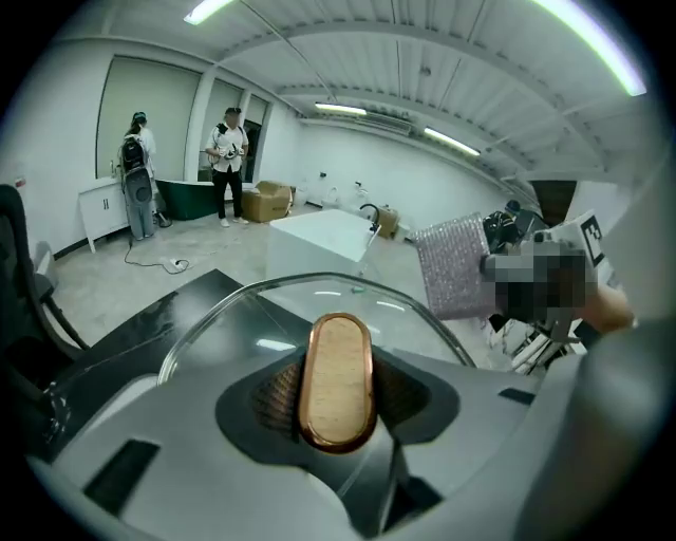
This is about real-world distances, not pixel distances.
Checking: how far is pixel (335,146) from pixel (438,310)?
5.02 m
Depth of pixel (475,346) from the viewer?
1.35 m
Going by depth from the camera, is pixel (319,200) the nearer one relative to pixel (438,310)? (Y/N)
N
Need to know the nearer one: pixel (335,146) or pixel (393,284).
pixel (393,284)
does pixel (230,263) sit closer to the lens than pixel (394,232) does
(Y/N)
Y
